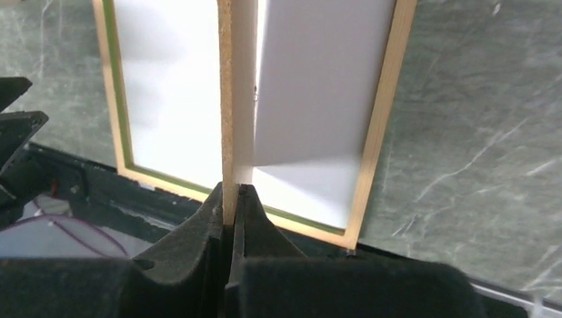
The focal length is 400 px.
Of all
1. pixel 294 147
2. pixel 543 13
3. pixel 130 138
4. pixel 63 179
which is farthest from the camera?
pixel 63 179

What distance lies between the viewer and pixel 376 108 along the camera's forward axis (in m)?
0.39

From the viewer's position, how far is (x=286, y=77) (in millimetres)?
409

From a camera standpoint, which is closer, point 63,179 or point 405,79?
point 405,79

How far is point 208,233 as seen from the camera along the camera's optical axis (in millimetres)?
92

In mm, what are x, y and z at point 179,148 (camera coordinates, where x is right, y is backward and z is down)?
(-133, -509, -14)

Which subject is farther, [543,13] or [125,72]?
[125,72]

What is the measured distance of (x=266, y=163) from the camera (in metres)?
0.47

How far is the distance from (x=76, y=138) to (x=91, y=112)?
67mm

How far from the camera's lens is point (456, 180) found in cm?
40.7

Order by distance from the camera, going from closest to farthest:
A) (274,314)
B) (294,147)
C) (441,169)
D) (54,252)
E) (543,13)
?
1. (274,314)
2. (543,13)
3. (441,169)
4. (294,147)
5. (54,252)

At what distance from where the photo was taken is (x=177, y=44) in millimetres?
431

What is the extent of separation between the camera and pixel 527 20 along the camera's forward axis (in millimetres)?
319

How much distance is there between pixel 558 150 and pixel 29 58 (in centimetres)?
63.1

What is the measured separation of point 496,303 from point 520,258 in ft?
0.21

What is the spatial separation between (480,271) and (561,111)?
0.638 ft

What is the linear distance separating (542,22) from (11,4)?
56.7 centimetres

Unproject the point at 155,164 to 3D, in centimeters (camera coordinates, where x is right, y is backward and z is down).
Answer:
(-17.6, -53.8, 0.8)

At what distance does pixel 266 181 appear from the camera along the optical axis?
48.6 centimetres

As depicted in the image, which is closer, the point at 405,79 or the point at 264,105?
the point at 405,79

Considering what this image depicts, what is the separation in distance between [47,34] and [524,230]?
0.60 metres

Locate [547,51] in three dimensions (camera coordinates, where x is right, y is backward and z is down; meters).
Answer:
(0.212, -0.325, -0.086)

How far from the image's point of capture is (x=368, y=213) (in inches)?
18.20
